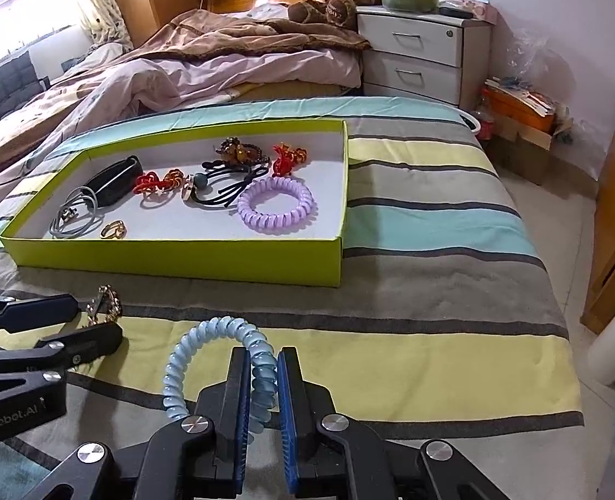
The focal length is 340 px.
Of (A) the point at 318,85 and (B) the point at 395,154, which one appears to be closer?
(B) the point at 395,154

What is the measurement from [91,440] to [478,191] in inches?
11.76

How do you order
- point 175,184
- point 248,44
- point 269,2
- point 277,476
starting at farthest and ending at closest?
point 269,2
point 248,44
point 175,184
point 277,476

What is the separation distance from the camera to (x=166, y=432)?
0.067m

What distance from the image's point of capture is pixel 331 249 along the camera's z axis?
0.161 metres

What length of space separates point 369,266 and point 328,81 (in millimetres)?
1026

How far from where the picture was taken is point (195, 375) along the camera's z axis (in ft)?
0.484

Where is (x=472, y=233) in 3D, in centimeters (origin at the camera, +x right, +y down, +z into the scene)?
(10.9, -1.2, 20.2)

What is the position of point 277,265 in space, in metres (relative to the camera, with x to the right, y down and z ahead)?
(-0.015, 0.008, 0.172)

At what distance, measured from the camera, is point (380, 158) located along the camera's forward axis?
0.273 m

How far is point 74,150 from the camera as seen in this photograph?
1.282 feet

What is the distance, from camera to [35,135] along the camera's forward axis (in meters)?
0.658

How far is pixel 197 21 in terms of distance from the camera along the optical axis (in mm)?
1648

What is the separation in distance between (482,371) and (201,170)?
0.863ft

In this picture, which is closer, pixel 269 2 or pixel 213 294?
pixel 213 294

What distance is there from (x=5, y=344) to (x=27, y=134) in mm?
828

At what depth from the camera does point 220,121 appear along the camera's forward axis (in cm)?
36.7
